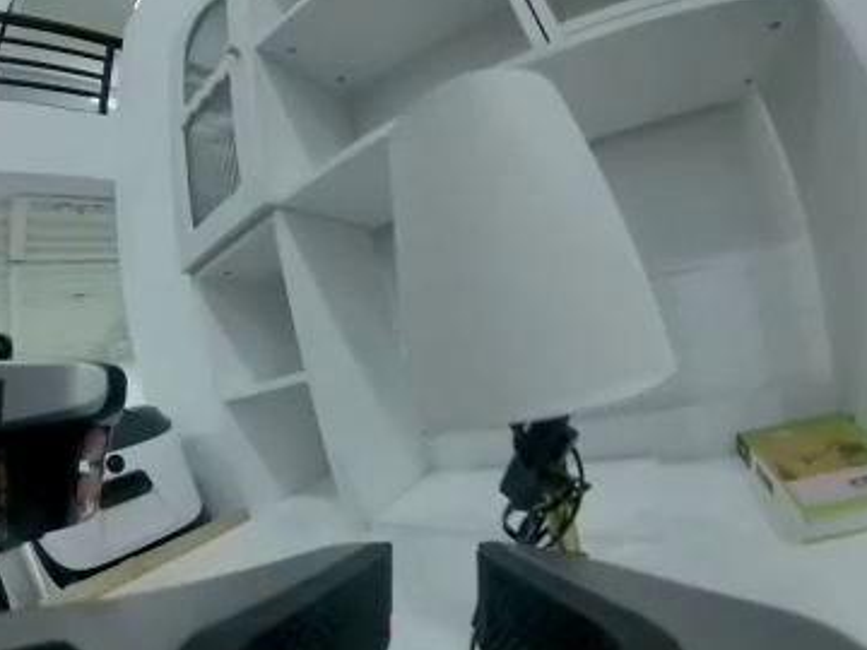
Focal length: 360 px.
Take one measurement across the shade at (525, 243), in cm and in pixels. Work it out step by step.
Actual span ≈ 11.3 cm
Edge pixels: (397, 281), (622, 216)
Span in the image = sqrt((622 - 397)^2 + (281 - 216)^2) = 234 px
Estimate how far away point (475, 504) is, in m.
0.500
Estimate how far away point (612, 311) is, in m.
0.139
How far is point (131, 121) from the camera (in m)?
1.402
